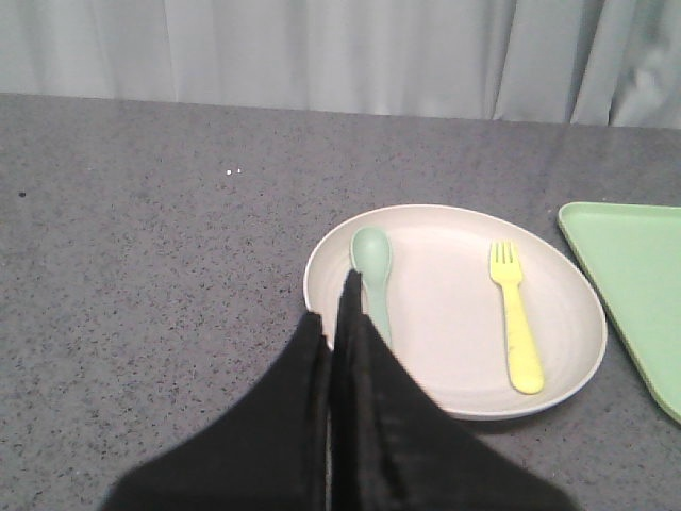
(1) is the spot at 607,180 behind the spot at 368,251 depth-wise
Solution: yes
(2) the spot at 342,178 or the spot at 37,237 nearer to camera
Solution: spot at 37,237
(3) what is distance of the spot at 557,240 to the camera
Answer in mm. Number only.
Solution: 511
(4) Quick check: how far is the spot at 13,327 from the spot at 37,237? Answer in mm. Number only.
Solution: 112
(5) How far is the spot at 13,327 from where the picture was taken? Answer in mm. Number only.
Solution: 387
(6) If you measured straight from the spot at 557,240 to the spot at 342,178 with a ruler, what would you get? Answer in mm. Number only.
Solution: 232
